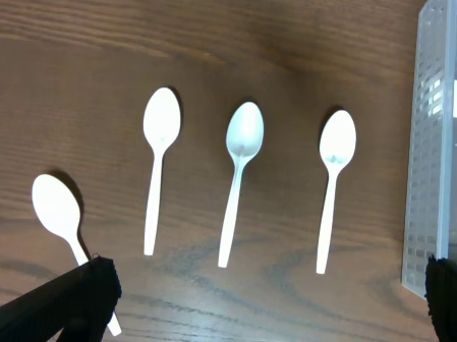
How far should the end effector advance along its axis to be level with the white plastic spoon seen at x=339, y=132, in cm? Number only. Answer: 25.3
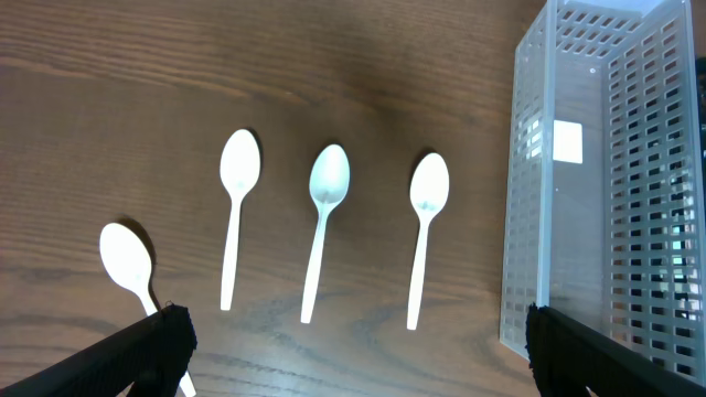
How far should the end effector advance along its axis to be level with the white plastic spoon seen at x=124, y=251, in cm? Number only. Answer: 19.5
